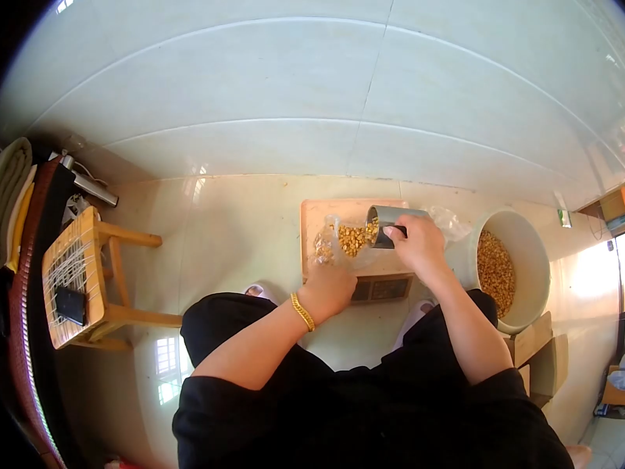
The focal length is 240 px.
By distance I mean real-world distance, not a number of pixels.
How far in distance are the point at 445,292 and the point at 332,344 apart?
0.485 metres

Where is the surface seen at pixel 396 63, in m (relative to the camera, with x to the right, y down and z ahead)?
(0.167, -0.366, 0.394)

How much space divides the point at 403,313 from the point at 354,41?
2.490ft

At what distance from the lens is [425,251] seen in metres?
0.321

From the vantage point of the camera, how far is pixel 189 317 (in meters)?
0.306

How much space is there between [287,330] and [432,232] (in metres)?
0.252

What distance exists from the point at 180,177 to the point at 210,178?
0.483 ft

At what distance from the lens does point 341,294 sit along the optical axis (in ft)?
1.153

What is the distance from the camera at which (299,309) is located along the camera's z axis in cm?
29.9

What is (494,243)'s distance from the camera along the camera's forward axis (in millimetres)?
597

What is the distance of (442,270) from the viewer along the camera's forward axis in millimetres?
311

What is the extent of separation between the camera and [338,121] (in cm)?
60.0

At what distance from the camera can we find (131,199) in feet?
2.815

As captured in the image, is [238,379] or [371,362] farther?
[371,362]

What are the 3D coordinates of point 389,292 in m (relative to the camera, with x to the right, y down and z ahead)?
(0.232, 0.177, 0.698)

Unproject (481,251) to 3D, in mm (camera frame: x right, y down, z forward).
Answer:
(513, 49, 603)

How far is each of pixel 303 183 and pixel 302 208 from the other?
0.204 meters

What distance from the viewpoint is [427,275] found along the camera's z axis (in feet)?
1.031

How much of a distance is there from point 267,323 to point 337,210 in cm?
47.4
